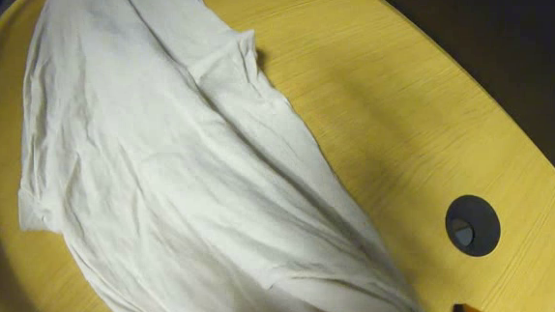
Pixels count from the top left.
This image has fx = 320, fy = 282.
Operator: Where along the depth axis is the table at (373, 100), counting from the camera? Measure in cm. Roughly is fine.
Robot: Close to 26 cm.
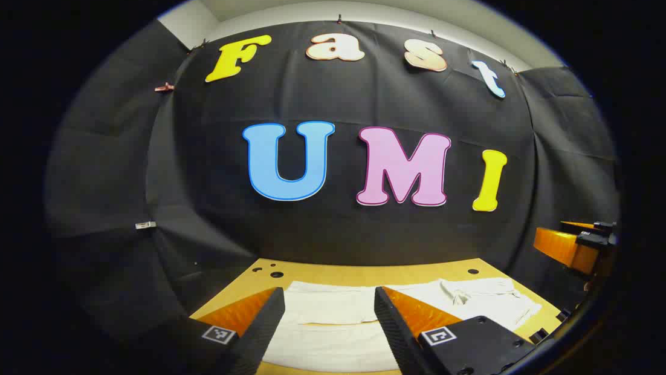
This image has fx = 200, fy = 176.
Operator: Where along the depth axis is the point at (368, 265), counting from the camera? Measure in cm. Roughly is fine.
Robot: Close to 72 cm.
